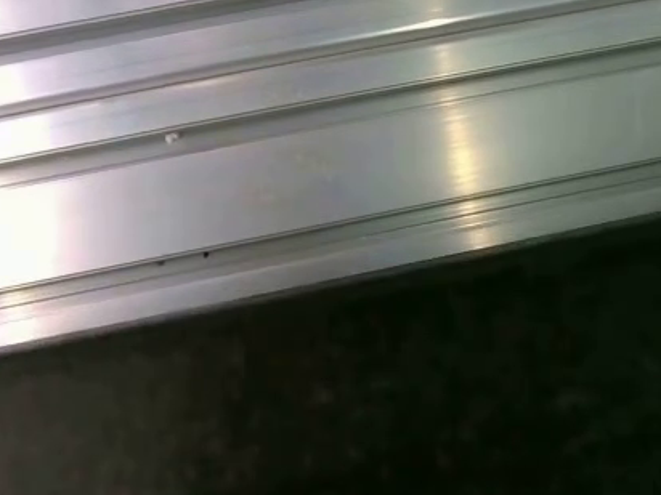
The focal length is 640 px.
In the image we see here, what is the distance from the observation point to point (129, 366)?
0.536ft

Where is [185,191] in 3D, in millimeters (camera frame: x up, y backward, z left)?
(18, -197, 45)

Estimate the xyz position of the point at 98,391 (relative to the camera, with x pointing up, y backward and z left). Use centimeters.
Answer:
(-3.7, -16.2, 6.0)

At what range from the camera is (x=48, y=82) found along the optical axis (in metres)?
0.194

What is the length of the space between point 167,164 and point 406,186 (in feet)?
0.248

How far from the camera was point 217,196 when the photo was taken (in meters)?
0.198

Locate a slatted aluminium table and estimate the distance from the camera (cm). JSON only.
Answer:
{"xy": [260, 79], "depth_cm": 20.0}

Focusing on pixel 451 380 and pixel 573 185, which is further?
pixel 573 185

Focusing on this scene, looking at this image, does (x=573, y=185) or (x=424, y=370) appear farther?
(x=573, y=185)

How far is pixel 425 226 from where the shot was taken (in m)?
0.200

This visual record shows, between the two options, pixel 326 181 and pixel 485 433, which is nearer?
pixel 485 433

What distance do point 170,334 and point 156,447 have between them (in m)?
0.029

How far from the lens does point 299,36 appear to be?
0.202 metres

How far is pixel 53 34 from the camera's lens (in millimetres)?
195

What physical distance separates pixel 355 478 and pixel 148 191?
4.10 inches

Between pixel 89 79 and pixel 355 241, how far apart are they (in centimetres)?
9.8

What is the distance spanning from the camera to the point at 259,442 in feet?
0.538

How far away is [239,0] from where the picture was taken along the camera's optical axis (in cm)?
20.1
